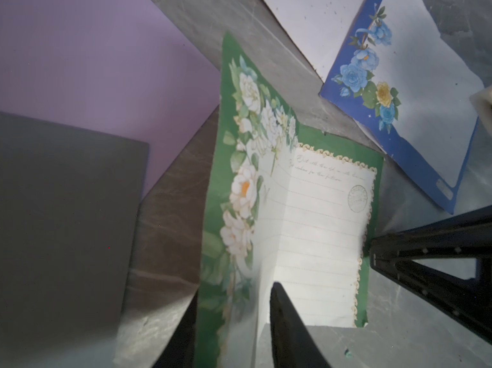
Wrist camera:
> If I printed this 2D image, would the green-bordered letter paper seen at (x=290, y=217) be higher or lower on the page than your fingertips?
Higher
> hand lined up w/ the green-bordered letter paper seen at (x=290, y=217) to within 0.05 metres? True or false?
True
